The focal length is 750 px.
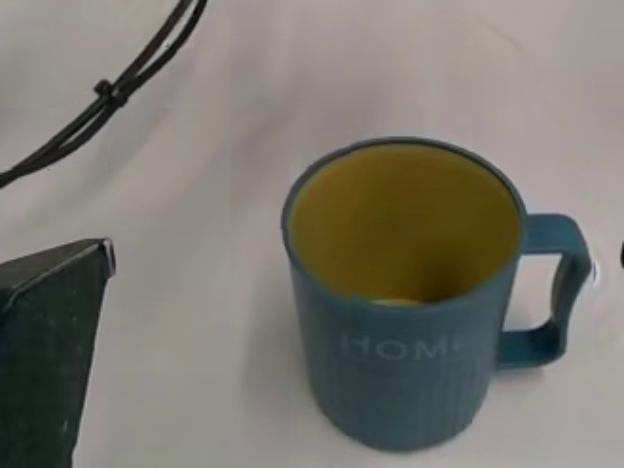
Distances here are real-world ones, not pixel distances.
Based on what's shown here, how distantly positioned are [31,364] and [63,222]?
31.4cm

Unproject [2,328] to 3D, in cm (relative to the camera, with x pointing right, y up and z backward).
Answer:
(-2.9, -0.9, -7.3)

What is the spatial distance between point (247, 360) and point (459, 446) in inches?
3.60

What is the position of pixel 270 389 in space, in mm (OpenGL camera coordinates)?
(-17, -61, -301)

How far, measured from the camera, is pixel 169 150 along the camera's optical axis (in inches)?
16.27

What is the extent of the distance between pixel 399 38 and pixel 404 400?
0.299 m

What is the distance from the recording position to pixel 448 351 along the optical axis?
233 millimetres

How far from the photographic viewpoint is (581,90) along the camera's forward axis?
43.5 cm

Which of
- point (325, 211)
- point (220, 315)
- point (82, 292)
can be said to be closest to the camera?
point (82, 292)

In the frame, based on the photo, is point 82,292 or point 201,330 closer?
point 82,292

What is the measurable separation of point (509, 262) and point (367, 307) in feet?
0.146

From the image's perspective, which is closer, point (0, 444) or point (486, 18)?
point (0, 444)

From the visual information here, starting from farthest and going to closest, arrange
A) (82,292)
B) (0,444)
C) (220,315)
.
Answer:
1. (220,315)
2. (82,292)
3. (0,444)

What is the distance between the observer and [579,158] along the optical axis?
390 millimetres

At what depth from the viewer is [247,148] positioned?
410 millimetres

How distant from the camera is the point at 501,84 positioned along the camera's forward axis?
44.3cm

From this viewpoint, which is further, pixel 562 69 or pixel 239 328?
pixel 562 69

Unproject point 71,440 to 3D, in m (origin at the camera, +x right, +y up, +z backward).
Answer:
(-0.028, -0.024, -0.090)

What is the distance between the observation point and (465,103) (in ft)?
1.418

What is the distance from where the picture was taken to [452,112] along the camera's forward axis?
1.400 feet

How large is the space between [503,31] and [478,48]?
0.089ft

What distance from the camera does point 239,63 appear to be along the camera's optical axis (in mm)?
472

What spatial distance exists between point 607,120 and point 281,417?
0.254 metres
